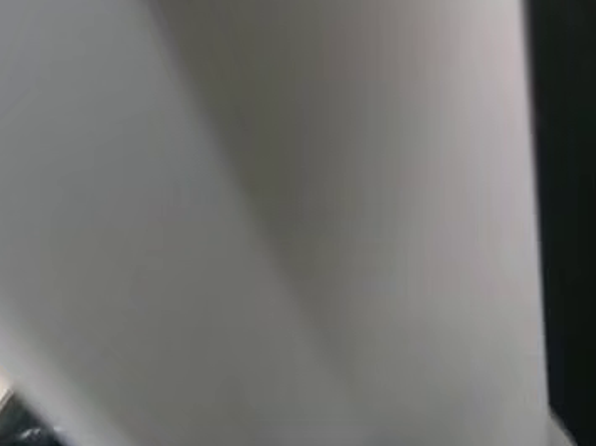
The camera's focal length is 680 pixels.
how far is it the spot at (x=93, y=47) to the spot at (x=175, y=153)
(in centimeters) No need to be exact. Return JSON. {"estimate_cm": 2}
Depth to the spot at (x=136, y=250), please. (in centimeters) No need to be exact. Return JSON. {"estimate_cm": 11}
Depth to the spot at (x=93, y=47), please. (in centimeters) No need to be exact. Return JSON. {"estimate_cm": 11}
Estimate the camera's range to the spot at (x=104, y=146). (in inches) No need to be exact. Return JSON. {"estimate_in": 4}
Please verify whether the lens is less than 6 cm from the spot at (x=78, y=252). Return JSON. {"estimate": false}
